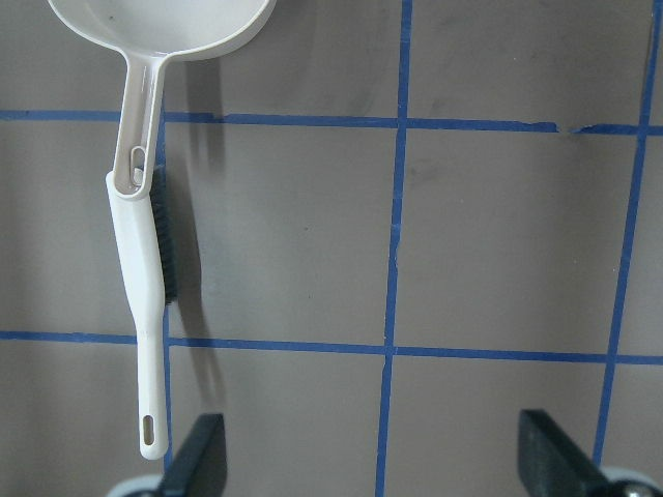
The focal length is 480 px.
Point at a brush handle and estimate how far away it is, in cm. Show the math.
Position in the image: (132, 214)
Endpoints: (130, 200), (163, 454)
Apparent size = √((163 - 130)² + (454 - 200)²) = 256 px
Actual size ≈ 24.9 cm
Depth = focal length × actual size / apparent size = 480 × 24.9 / 256 = 46.7 cm
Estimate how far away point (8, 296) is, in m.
0.520
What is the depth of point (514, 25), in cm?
45.7
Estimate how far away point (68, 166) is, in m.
0.494
